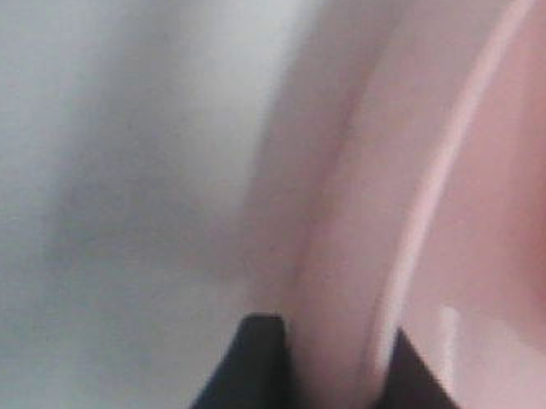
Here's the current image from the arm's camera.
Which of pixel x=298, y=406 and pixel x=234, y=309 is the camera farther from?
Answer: Pixel x=234, y=309
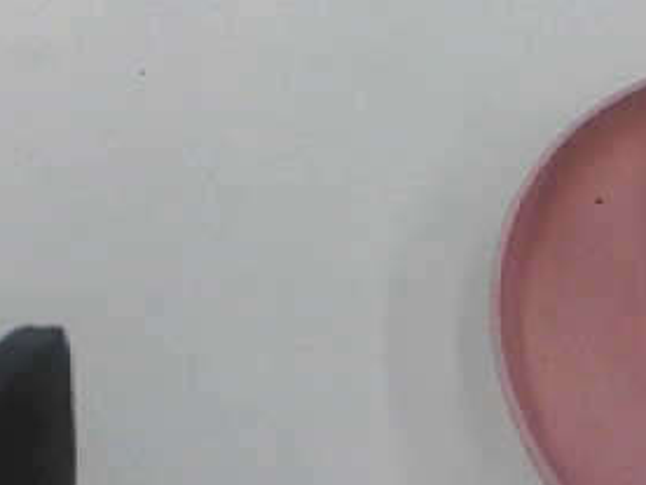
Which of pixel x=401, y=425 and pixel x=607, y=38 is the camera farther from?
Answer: Pixel x=607, y=38
